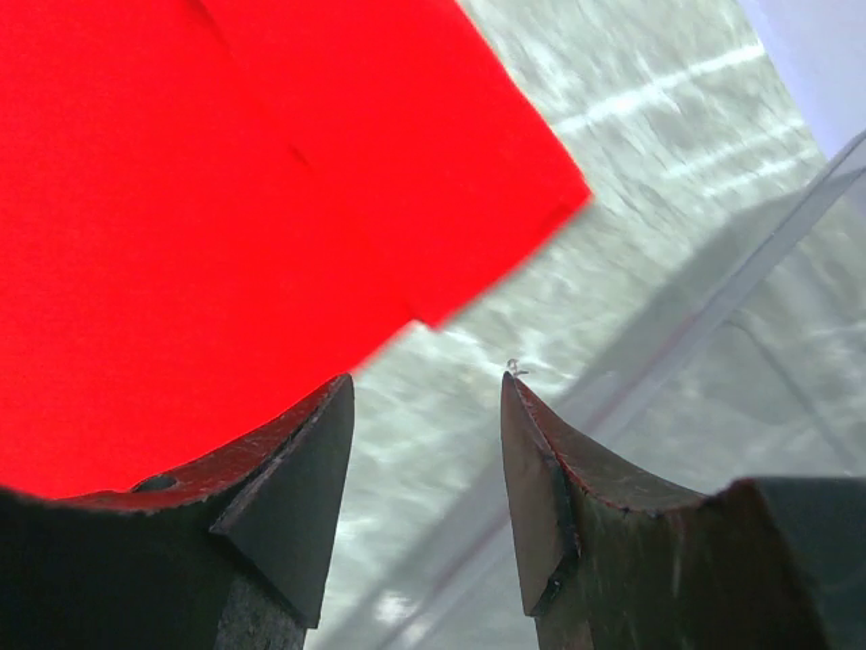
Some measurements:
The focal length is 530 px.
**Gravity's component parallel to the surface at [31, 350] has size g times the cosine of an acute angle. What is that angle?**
89 degrees

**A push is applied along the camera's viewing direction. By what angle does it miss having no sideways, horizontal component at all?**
12 degrees

